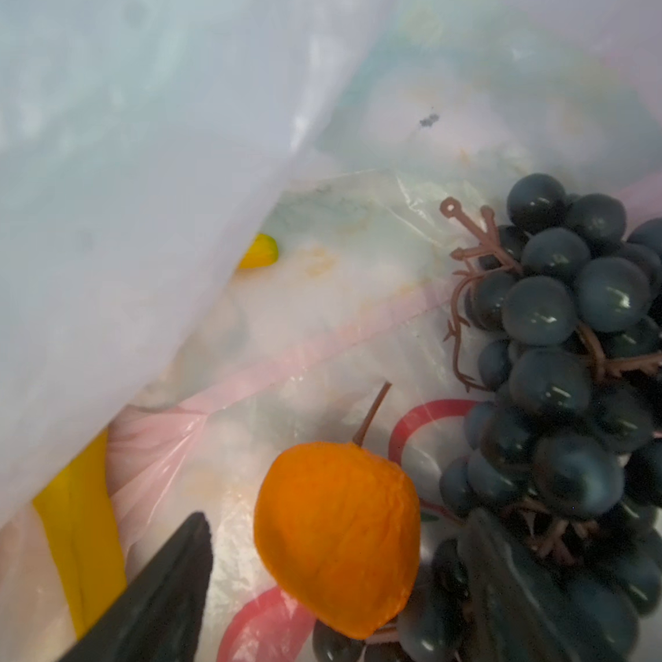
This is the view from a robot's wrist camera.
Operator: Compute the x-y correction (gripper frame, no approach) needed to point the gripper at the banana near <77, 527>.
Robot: It's 3.3 in left and 1.1 in down in the gripper's frame.
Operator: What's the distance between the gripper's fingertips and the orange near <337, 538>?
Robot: It's 0.4 in.
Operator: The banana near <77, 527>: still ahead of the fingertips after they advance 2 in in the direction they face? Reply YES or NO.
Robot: NO
